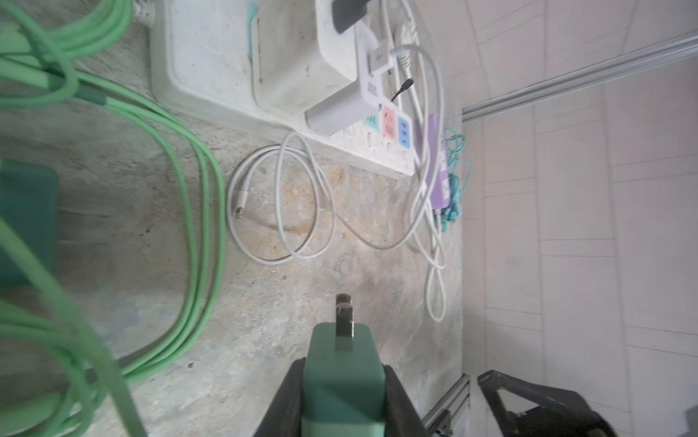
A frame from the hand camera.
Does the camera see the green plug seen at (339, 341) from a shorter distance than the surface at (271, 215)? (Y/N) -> Y
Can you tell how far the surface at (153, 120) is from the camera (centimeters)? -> 13.5 cm
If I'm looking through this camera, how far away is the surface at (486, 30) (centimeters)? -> 54.3 cm
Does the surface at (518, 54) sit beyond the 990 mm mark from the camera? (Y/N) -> N
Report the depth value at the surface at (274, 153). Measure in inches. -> 7.9 in
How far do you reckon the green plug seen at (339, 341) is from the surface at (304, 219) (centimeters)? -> 14.2 cm
